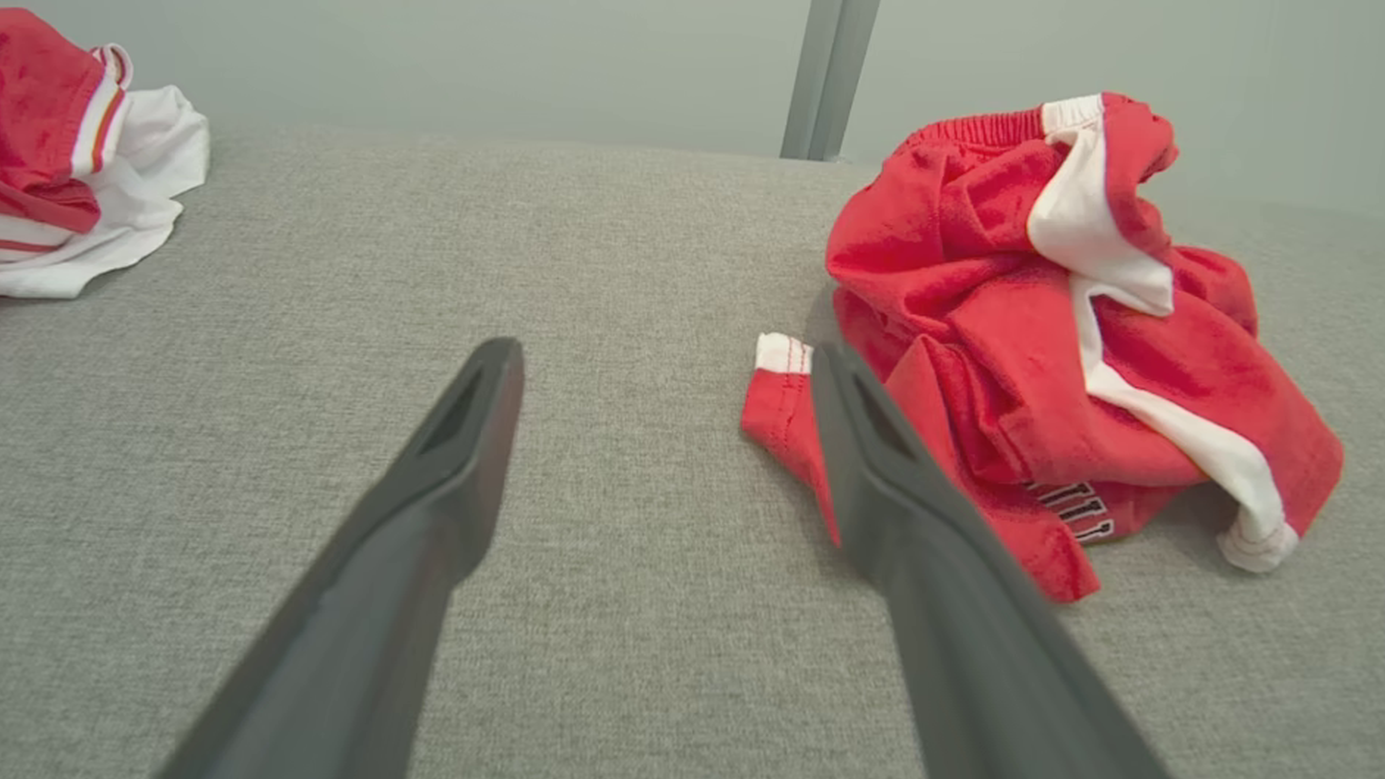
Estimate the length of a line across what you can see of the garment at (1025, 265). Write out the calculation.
Real size ≈ 15.3 cm
Opposite edges: (949, 122), (1156, 511)
Size in the image = √((1156 - 949)² + (511 - 122)²) = 441 px
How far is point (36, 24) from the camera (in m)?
0.290
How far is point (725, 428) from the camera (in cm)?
24.4
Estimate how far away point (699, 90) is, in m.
0.751
